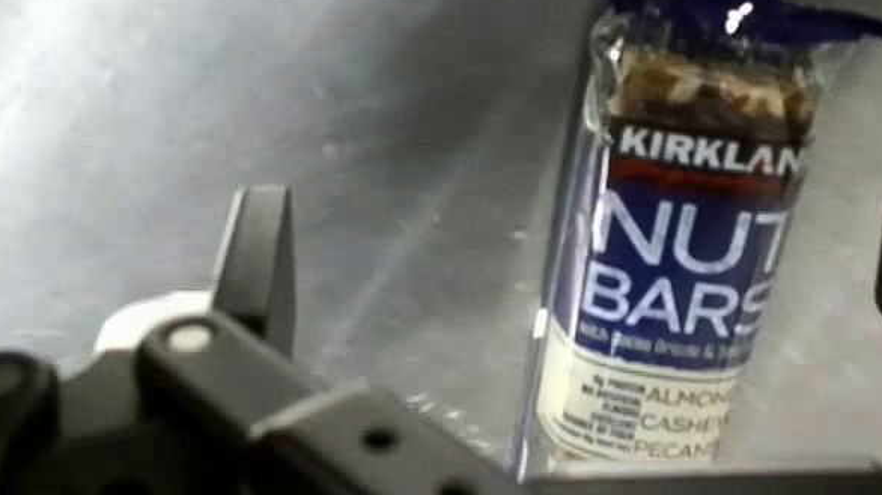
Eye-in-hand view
Find the depth of the Kirkland nut bar.
[A] 24.3 centimetres
[B] 16.1 centimetres
[B]
Find the depth of the blue label.
[A] 17.2 centimetres
[B] 33.1 centimetres
[C] 63.7 centimetres
[A]
For a two-finger grasp, how wide is the blue label?
[A] 3.1 centimetres
[B] 5.9 centimetres
[A]
